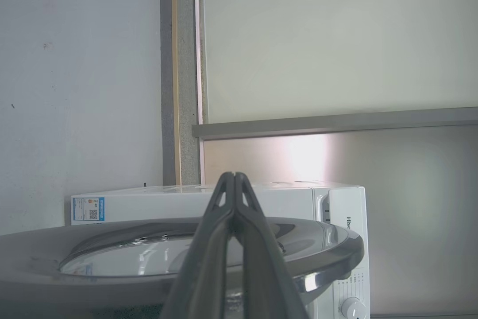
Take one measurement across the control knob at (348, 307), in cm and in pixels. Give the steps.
Actual span ≈ 5.7 cm
Edge pixels: (339, 307), (366, 307)
Span in pixels = 366 - 339 = 27 px
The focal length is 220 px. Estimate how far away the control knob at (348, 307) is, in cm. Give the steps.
Distance = focal length × actual span / span in pixels = 220 × 5.7 / 27 = 46.4 cm
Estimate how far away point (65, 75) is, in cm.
69.1
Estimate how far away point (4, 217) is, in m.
0.483
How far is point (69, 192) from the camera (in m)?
0.668
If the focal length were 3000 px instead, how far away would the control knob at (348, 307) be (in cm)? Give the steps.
Distance = focal length × actual span / span in pixels = 3000 × 5.7 / 27 = 633.3 cm
